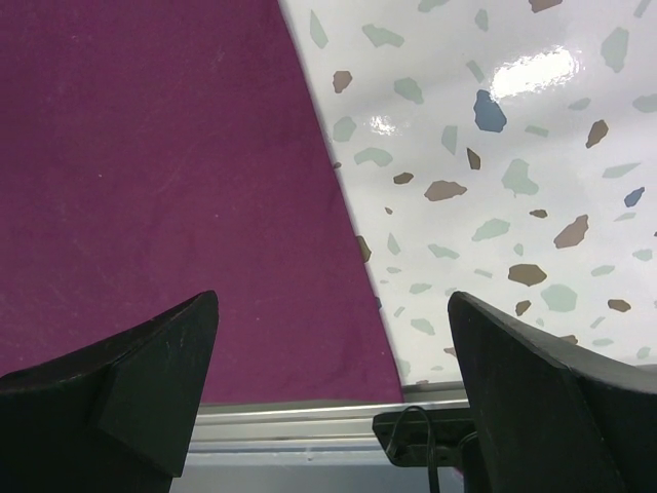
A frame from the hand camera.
Input: left shift needed to align gripper with the purple cloth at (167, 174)?
[A] No
[B] Yes
Output: [B] Yes
Input: What advance is still needed to bring the fingertips level with the purple cloth?
[A] 105 millimeters
[B] 177 millimeters
Output: [A] 105 millimeters
